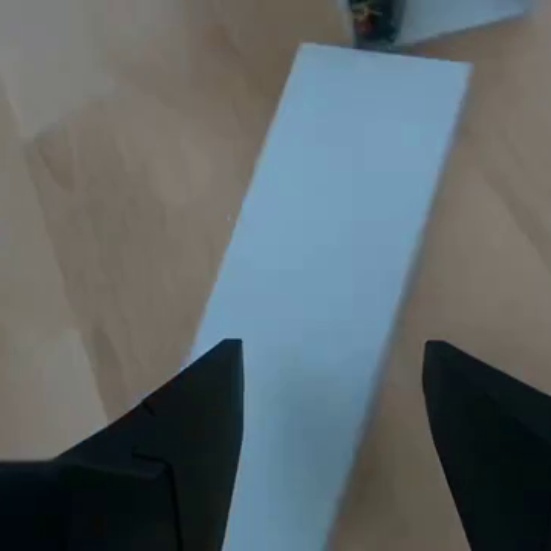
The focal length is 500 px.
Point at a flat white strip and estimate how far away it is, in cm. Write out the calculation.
Location: (309, 306)
Opposite edges: (220, 270), (393, 322)
Span in the image = √((393 - 220)² + (322 - 270)²) = 181 px
Real span ≈ 5.1 cm
Distance = focal length · real span / span in the image = 500 · 5.1 / 181 = 14.1 cm
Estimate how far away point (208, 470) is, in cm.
7.6
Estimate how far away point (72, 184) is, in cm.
17.5
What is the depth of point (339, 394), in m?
0.130
